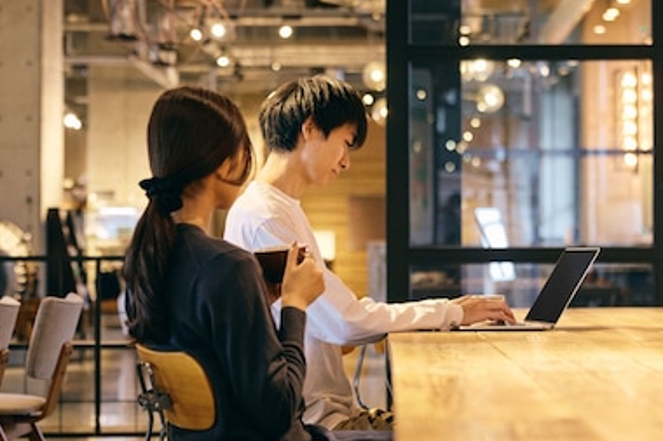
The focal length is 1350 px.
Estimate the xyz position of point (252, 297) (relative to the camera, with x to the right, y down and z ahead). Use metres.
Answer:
(-0.14, 0.14, 2.39)

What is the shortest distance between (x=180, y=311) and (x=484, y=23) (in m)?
3.70

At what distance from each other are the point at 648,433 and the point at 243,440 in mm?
1155

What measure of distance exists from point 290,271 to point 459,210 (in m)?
3.26

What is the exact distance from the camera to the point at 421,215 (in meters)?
5.85

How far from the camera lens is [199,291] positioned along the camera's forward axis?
7.96 ft

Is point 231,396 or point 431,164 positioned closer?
point 231,396

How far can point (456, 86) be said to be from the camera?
5894 mm

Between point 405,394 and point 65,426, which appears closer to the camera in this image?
point 405,394

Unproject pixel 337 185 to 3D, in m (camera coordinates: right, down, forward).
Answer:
(0.10, -0.57, 21.95)

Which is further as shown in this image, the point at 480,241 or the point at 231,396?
the point at 480,241

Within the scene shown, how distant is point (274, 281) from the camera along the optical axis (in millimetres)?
2718

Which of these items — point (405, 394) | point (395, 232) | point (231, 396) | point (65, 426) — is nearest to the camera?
point (405, 394)

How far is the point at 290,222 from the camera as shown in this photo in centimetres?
322

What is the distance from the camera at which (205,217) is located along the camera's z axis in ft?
8.77

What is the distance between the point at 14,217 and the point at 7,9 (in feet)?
6.22

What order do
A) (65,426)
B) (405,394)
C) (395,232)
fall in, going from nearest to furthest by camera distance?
(405,394), (395,232), (65,426)

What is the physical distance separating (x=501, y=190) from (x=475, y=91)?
0.45m

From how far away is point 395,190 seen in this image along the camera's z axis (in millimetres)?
5823

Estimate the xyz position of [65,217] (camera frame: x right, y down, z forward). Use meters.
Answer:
(-2.80, -0.04, 14.42)

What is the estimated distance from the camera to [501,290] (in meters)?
5.80

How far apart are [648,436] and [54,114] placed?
12.0 metres

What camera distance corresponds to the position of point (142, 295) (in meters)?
2.50
